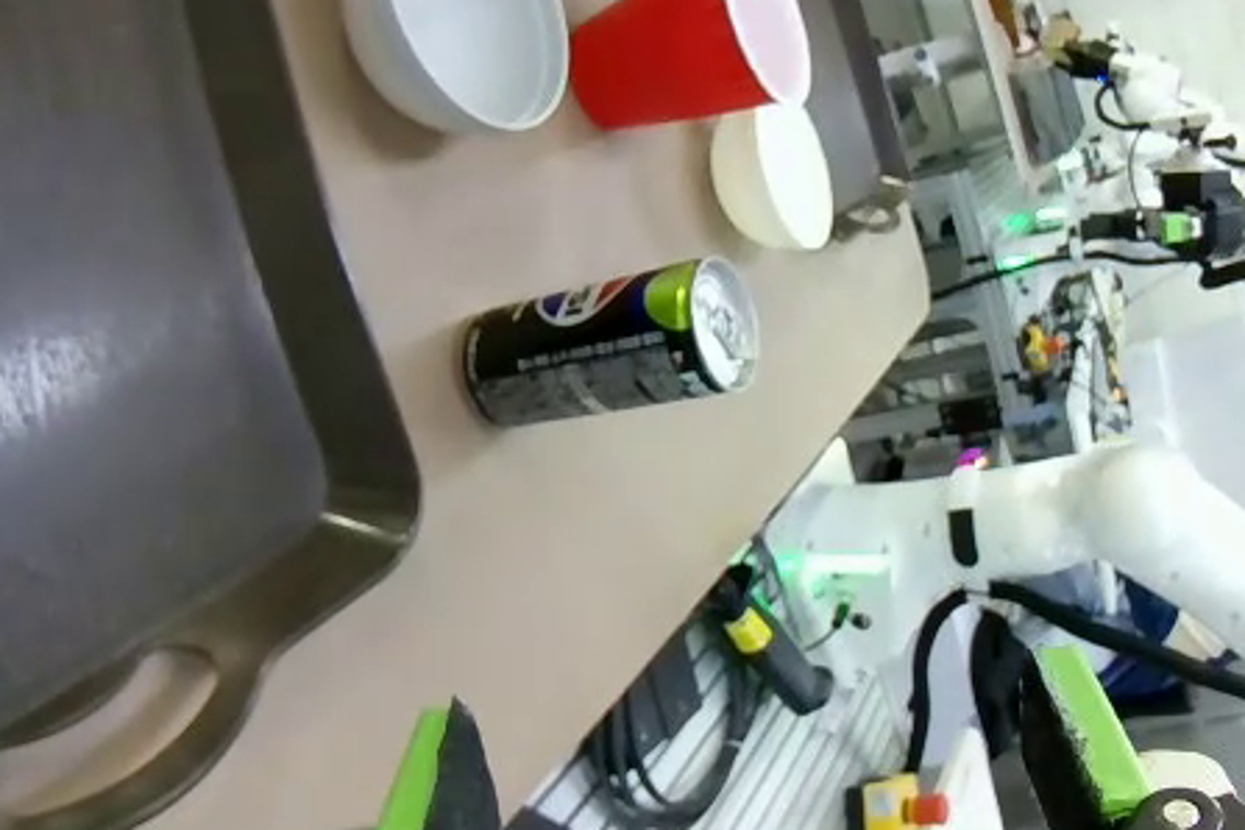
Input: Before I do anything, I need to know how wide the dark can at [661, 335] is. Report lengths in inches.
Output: About 2.0 in.
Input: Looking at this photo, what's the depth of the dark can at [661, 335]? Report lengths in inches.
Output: Maybe 14.8 in.
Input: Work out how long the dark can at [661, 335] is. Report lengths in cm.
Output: Around 12.5 cm, longest side.
